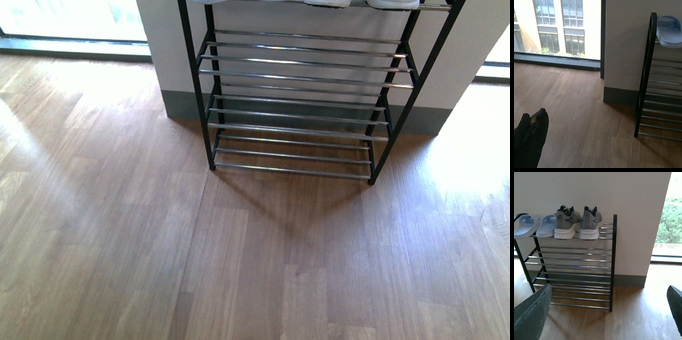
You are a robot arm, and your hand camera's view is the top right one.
**Question:** camera to the spot at pixel (583, 102) distance pls
No need to be exact.
**Answer:** 1.1 meters

**Question:** checking depth order, the spot at pixel (568, 31) or the spot at pixel (653, 30) nearer the camera?
**Answer:** the spot at pixel (653, 30)

**Question:** Which has more distance from the camera: the spot at pixel (536, 4) or the spot at pixel (579, 156)?
**Answer:** the spot at pixel (536, 4)

**Question:** Could you estimate how far the spot at pixel (563, 13) is from the camera? No need to be exact.
**Answer:** 1.3 meters

